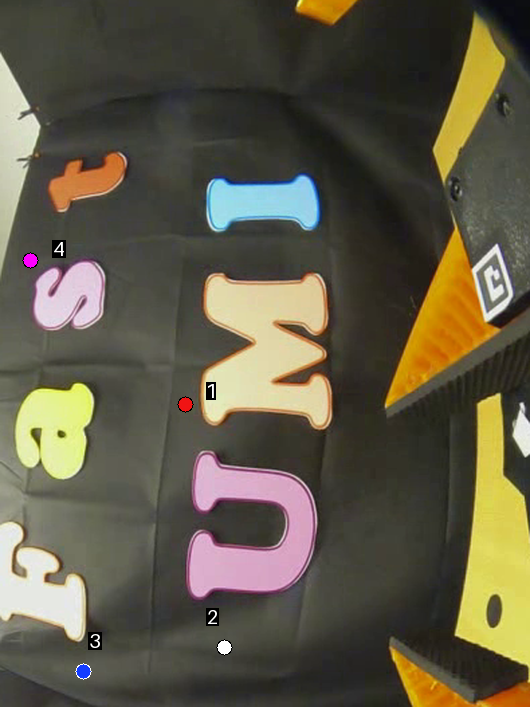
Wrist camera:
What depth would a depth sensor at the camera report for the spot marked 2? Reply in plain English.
About 75cm.
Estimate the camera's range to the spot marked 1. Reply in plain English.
Close to 88cm.
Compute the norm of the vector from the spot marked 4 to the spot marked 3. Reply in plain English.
Roughly 111cm in a straight line.
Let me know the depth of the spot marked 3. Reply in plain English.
The spot marked 3 sits about 71cm away.
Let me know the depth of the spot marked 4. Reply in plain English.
It's 100cm away.
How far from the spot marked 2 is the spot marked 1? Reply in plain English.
The distance is about 54cm.
